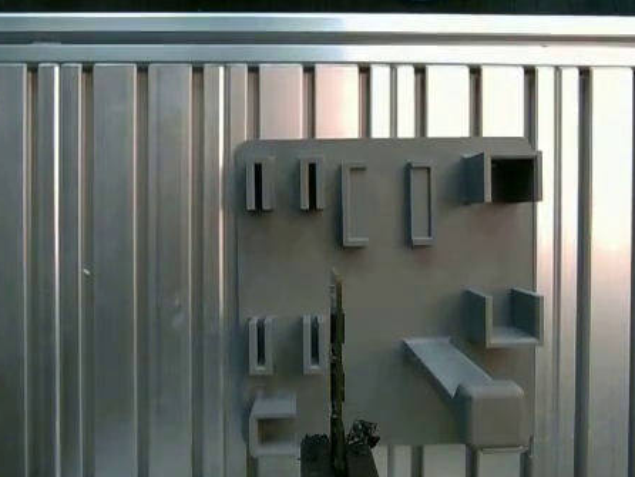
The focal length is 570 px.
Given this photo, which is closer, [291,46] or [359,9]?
[291,46]

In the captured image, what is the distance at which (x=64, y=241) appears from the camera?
1.294 feet

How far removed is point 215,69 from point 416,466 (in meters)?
0.318

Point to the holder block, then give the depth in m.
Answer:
(415,303), 0.400 m

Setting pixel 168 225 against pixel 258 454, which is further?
pixel 168 225

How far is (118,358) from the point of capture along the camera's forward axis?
1.311 ft

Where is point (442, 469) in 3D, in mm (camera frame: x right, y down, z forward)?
(89, 166, 411)

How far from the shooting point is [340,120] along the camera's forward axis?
398 mm

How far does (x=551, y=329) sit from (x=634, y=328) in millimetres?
61

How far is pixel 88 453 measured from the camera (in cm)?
40.2

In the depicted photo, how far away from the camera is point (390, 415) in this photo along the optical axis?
0.403 metres

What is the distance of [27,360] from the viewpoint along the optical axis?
15.67 inches

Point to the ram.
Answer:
(336,352)

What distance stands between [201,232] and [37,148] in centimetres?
13.3

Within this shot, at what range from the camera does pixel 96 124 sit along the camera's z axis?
0.392 metres

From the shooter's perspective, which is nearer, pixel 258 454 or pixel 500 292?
pixel 258 454

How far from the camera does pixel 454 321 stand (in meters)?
0.402

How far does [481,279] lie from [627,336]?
0.115m

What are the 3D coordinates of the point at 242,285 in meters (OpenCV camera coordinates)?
(-0.052, 0.033, 0.394)
